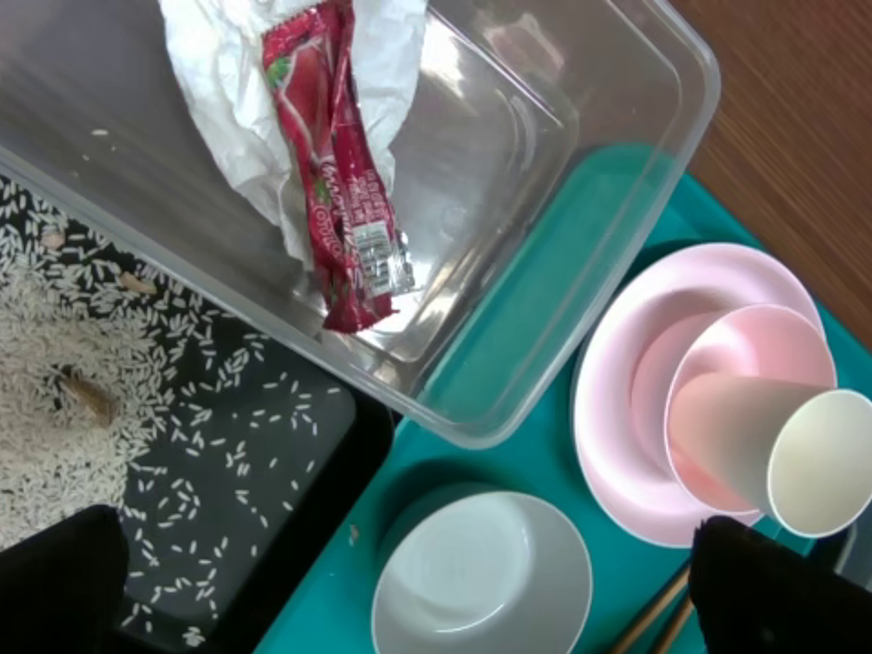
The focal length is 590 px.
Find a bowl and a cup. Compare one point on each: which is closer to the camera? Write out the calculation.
Bowl: pixel (485, 583), depth ≈ 34.5 cm
Cup: pixel (783, 438), depth ≈ 28.0 cm
Depths: 28.0 < 34.5
Answer: cup
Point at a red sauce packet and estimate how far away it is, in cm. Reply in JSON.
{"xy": [359, 257], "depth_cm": 27.0}
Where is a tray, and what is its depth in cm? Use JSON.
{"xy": [528, 465], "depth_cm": 34.9}
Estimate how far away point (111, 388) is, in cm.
28.0
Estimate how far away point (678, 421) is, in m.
0.34
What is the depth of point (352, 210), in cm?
26.2
